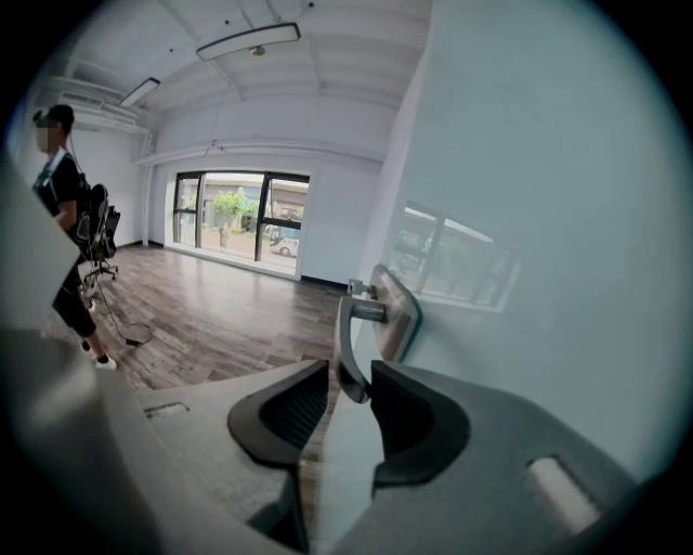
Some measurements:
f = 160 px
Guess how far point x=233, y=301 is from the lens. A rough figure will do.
approximately 1.7 metres
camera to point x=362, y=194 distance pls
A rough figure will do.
approximately 2.2 metres
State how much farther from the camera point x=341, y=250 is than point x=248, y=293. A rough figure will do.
approximately 0.5 metres
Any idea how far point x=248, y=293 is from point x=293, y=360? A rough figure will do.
approximately 1.2 metres
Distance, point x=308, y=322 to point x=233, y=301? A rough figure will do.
approximately 0.9 metres
